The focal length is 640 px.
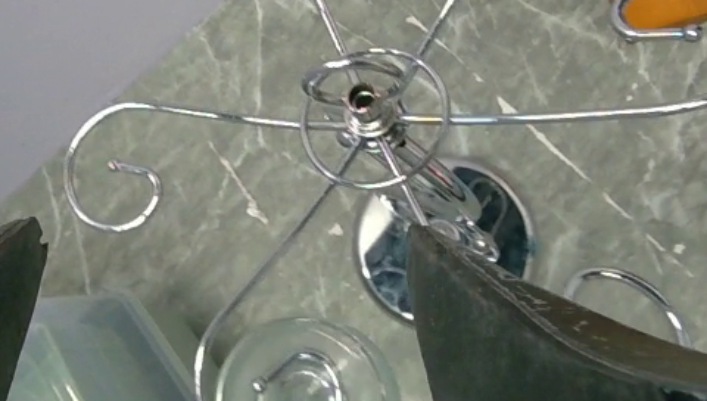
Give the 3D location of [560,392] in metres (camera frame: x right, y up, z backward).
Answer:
(0.024, -0.023, -0.083)

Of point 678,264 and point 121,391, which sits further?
point 678,264

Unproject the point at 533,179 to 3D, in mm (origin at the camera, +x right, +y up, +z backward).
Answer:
(143, 18, -547)

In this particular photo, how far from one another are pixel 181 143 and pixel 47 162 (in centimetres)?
16.7

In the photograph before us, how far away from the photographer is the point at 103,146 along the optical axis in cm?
64.2

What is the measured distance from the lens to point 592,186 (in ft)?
1.761

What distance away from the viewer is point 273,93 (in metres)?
0.613

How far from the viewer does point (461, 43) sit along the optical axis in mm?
584

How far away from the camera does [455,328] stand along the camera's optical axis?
120 mm

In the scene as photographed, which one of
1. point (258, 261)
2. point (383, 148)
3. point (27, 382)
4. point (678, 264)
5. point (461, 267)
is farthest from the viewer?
point (258, 261)

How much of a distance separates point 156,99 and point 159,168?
7.7 centimetres

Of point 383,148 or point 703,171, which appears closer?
point 383,148

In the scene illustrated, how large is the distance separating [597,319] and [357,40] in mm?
539

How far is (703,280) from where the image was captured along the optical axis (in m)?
0.508

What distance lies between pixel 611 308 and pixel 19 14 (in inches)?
21.07

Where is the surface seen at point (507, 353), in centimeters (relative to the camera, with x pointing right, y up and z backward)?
(2.2, -2.2, -9.8)

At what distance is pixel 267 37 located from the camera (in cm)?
62.7

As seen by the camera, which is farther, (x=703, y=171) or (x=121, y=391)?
(x=703, y=171)

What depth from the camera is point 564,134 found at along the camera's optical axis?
1.802 ft

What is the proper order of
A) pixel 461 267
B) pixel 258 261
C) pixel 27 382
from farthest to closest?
pixel 258 261 > pixel 27 382 > pixel 461 267

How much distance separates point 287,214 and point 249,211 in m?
0.038

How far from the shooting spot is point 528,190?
54.6 centimetres

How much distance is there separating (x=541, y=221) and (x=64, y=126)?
47.8 centimetres
